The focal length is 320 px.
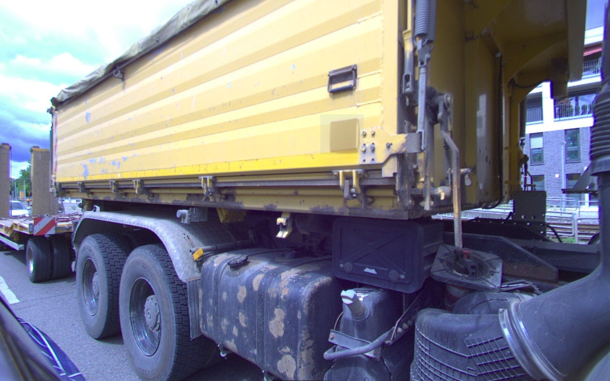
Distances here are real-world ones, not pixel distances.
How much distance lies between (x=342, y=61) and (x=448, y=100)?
39 cm

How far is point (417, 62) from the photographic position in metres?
1.05

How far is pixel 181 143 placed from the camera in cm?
173

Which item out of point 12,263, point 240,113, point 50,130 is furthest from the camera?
point 12,263

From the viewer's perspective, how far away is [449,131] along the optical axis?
4.24ft

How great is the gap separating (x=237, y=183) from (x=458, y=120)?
101 cm

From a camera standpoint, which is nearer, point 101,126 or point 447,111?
point 447,111

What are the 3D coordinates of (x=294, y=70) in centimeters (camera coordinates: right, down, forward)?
(-2, -50, 138)

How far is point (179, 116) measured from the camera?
1729mm

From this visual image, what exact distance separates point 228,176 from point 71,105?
9.72 feet

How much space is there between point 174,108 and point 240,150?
1.38ft

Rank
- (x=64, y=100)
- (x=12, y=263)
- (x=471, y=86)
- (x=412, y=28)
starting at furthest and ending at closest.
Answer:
(x=12, y=263) > (x=64, y=100) > (x=471, y=86) > (x=412, y=28)

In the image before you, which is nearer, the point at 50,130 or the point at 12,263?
the point at 50,130

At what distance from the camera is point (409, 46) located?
1.06 metres

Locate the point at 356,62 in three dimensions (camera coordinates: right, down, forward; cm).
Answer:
(20, -43, 111)

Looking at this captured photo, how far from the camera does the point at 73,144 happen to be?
3490 millimetres

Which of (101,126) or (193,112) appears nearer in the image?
(193,112)

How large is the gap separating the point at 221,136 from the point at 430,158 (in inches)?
50.7

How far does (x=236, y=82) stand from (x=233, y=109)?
1.31 feet

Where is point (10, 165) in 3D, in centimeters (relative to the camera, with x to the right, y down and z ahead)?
(-1080, -87, 1181)

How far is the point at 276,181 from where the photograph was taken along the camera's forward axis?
1.73 meters

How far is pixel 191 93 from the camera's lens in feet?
5.33

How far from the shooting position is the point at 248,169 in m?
1.57
